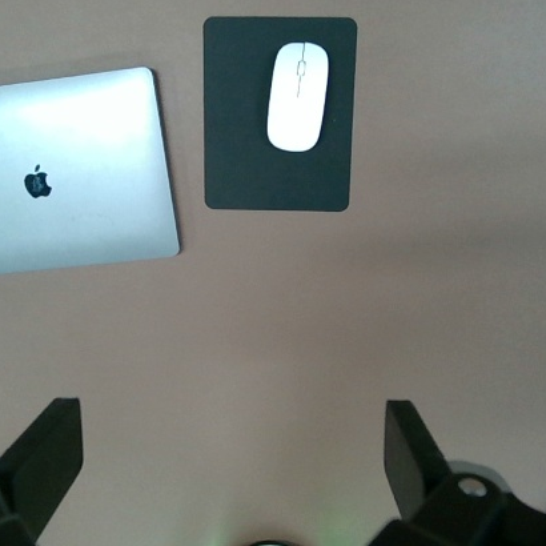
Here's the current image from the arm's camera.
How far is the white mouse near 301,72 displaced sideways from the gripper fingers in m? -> 0.048 m to the right, more or less.
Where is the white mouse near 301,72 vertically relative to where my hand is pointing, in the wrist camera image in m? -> Jog 0.196 m up.
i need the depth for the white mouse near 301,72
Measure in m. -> 0.540 m, roughly.
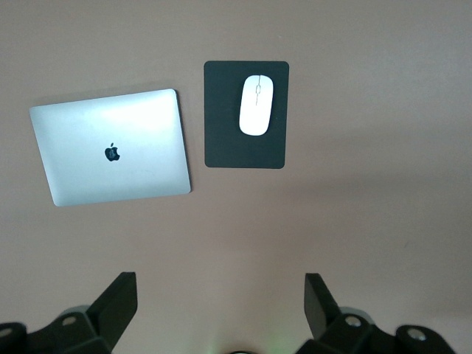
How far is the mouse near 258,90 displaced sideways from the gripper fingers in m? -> 0.048 m to the right, more or less.
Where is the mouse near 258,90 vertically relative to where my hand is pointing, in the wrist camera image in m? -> Jog 0.198 m up.
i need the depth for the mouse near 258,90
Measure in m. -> 0.540 m, roughly.
